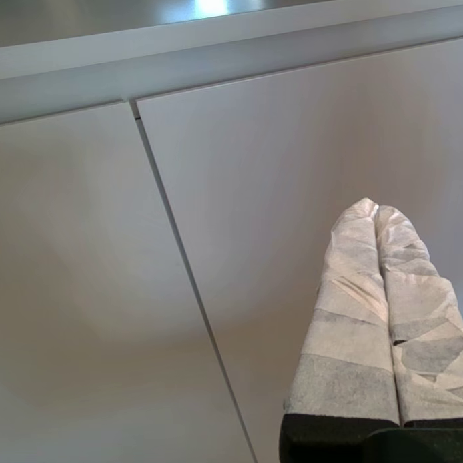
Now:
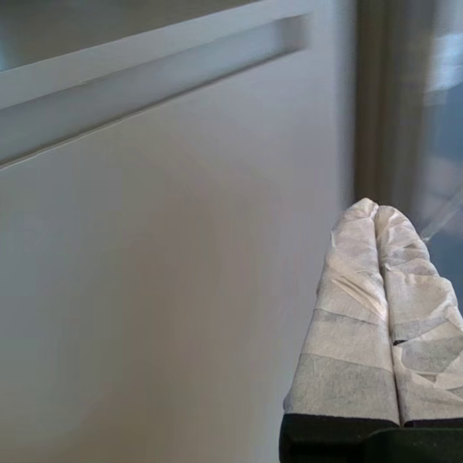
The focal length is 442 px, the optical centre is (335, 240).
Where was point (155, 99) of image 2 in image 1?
[462, 37]
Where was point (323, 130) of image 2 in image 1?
out of view
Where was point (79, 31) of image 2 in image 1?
out of view
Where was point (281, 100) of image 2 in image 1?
out of view
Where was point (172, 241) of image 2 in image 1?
[428, 156]
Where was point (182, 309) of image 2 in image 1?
[411, 216]
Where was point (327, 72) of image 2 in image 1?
out of view
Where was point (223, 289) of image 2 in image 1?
[442, 212]
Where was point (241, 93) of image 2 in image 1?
out of view
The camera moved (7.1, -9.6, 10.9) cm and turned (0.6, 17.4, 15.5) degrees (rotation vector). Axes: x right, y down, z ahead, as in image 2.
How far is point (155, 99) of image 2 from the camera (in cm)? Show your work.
Match in image 1: (462, 37)
Lens distortion: small
Without the rotation = (462, 37) rotated by (-0.6, -17.4, -15.5) degrees = (270, 39)
Disparity in x = 270 - 155 = 115 px
Pixels from centre = 270 - 335 = -65 px
Depth = (focal length · move right - pixels from centre · move ahead) / disparity = (442 · 7.1 - (-65) · 10.9) / 115 = (3138.2 - (-708.5)) / 115 = 3846.7 / 115 = 33.4 cm
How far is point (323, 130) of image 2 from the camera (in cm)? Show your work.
Match in image 1: out of view, so can't triangulate
Depth ≈ 49.8 cm
